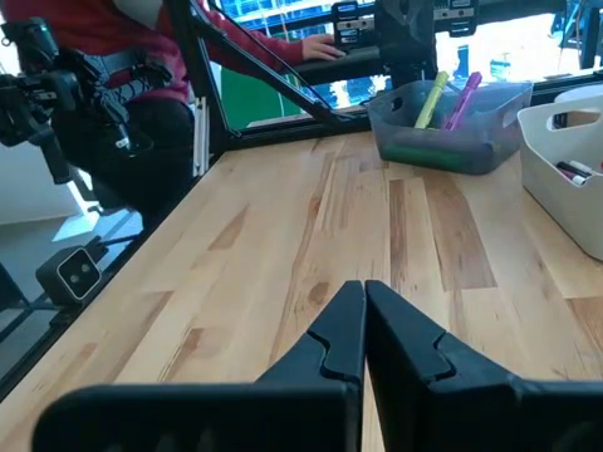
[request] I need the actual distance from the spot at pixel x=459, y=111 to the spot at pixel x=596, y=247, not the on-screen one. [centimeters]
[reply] 28.6
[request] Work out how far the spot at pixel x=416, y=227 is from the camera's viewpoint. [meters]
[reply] 0.426
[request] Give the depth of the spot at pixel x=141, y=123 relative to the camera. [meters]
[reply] 0.874
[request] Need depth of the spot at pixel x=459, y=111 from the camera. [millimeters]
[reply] 542
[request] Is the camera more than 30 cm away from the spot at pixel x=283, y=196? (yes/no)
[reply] Yes.
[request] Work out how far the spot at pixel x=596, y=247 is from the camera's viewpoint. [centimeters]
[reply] 31.7
